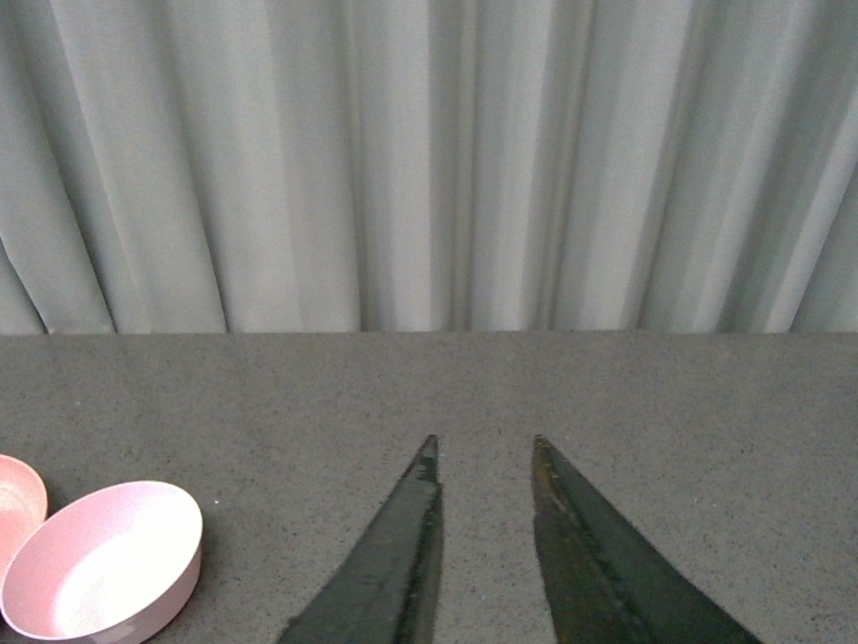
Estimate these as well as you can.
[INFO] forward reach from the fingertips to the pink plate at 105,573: 17.2 cm
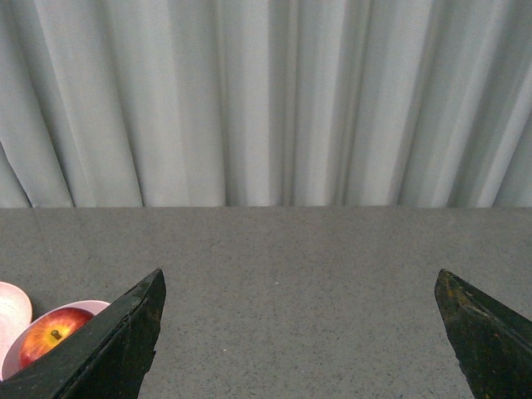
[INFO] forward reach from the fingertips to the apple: 15.5 cm
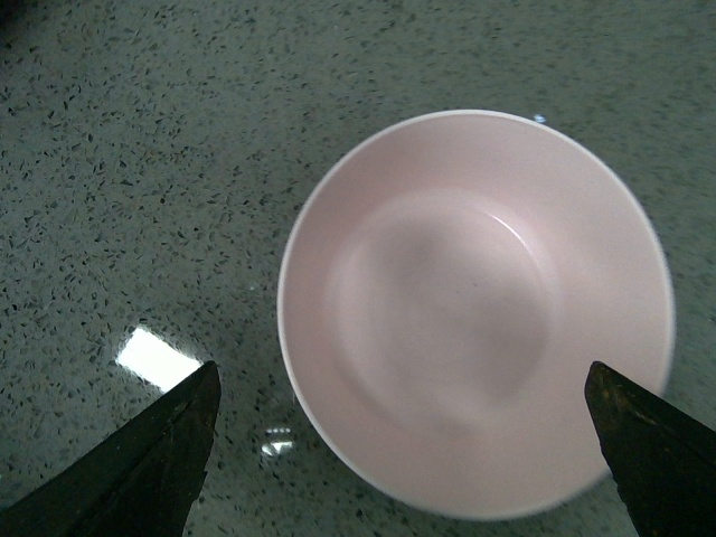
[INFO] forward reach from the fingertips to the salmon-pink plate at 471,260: 7.7 cm
